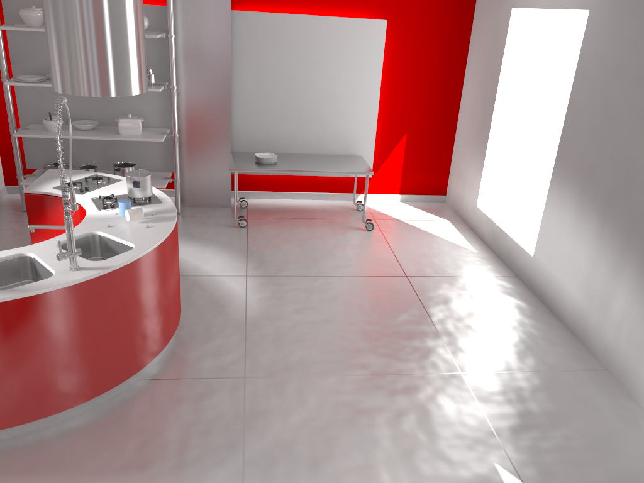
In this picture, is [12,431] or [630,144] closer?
[12,431]

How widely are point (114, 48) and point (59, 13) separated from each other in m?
0.37

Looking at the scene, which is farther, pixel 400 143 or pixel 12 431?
pixel 400 143

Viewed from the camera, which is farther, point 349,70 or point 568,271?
point 349,70

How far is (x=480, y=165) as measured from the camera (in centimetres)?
632

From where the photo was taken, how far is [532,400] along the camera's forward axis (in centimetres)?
367

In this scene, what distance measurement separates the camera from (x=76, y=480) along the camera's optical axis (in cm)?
285

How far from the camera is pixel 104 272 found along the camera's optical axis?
310 centimetres

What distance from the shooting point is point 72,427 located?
3.19 metres

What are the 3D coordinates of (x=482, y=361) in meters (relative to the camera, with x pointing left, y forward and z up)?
(-1.17, 4.05, -0.87)

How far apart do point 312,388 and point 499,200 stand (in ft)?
12.3

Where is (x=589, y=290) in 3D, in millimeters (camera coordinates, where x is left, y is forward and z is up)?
(-2047, 4265, -378)

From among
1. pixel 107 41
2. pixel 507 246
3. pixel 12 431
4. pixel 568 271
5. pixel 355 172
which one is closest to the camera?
pixel 12 431

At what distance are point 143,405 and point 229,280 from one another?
173 cm

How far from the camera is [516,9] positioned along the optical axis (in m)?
5.59

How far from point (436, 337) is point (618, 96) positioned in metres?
2.18

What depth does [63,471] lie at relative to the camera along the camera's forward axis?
2.89m

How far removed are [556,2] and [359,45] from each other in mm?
2156

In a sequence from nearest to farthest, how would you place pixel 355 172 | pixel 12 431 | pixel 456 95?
pixel 12 431 < pixel 355 172 < pixel 456 95

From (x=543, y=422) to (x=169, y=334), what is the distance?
2515 mm

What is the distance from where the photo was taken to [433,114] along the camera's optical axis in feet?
22.8

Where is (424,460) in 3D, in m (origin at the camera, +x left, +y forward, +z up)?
(-0.57, 3.12, -1.23)

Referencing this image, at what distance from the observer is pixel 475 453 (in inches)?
126
